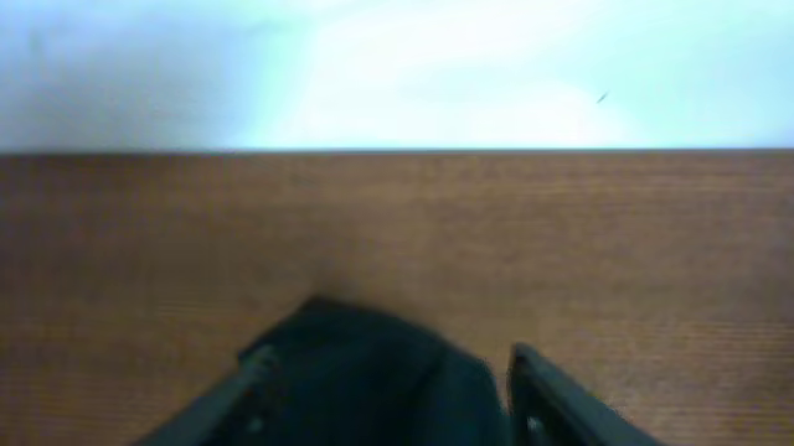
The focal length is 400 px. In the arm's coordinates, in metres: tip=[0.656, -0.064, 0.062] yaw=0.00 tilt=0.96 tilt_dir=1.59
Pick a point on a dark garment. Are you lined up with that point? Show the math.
Dark garment: at (379, 385)
Going straight down, the gripper lands at: (399, 392)
Offset right in the picture ≈ -0.008 m
Offset up in the picture ≈ 0.003 m
Picture right, in the arm's axes = (cos(yaw), sin(yaw)) = (cos(0.00), sin(0.00)) = (1.000, 0.000)
Picture up, in the arm's axes = (-sin(yaw), cos(yaw)) = (0.000, 1.000)
Move = offset right · picture right + offset up · picture up = -0.008 · (1.000, 0.000) + 0.003 · (0.000, 1.000) = (-0.008, 0.003) m
Target = tip + move = (0.656, -0.064) + (-0.008, 0.003) = (0.648, -0.061) m
Distance to move = √((-0.008)² + 0.003²) = 0.009 m
Lined up (within 0.02 m)? 0.009 < 0.02, so yes
